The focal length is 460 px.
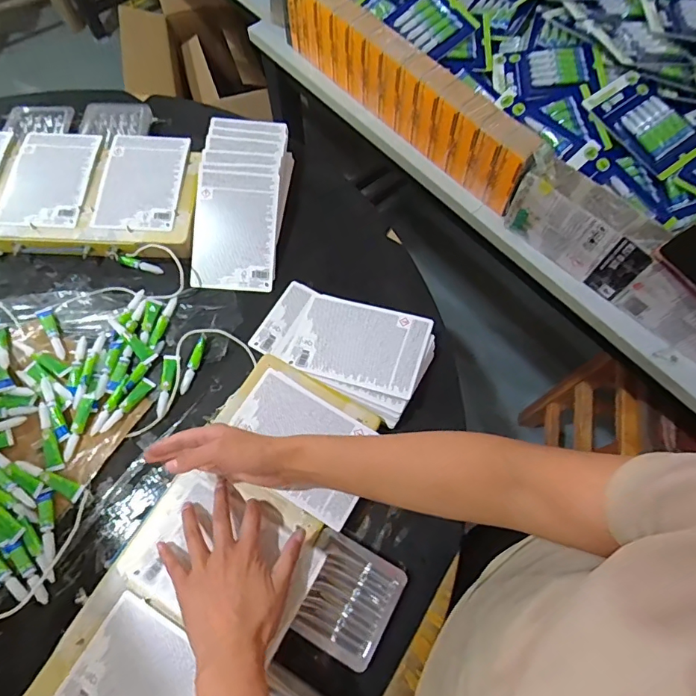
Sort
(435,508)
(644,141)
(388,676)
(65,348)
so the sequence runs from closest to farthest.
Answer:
1. (435,508)
2. (388,676)
3. (65,348)
4. (644,141)

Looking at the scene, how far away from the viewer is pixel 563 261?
650mm

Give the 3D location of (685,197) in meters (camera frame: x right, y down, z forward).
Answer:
(0.484, -0.216, 0.664)

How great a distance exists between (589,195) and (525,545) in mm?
428

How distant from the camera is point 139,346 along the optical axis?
1.965ft

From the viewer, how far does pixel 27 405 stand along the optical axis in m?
0.569

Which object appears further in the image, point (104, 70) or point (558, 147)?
point (104, 70)

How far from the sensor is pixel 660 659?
0.718 feet

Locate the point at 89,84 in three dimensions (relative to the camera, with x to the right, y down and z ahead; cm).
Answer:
(-114.6, -116.6, 205.2)

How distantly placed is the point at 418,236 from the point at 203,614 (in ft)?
4.159

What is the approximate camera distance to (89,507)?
21.10 inches

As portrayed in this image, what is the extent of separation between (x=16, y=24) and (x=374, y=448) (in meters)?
2.564

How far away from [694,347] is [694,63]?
517 mm

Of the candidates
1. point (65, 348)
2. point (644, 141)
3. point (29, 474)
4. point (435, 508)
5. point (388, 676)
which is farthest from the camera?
point (644, 141)

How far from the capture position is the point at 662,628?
0.224 metres

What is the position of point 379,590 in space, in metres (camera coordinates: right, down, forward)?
(0.034, 0.259, 0.496)

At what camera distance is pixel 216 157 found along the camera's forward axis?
0.674 metres

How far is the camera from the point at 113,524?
1.750 feet

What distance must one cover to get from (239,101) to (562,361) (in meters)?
1.188

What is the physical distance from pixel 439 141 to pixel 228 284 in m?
0.379

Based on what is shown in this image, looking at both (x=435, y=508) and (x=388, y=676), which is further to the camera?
(x=388, y=676)

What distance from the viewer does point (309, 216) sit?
67.6 cm

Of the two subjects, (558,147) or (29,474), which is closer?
(29,474)
